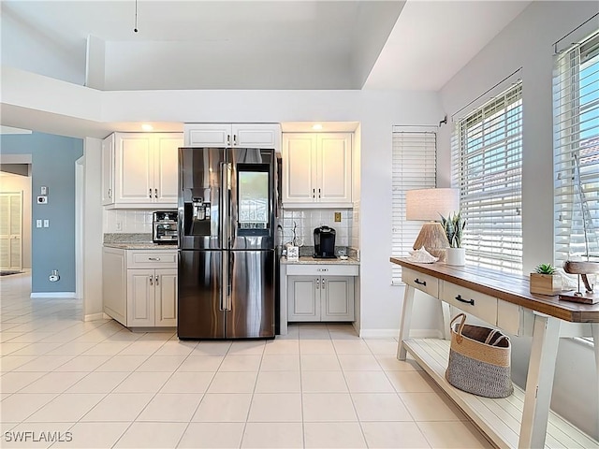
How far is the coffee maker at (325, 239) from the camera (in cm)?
379.7
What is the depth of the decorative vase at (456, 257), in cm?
244.2
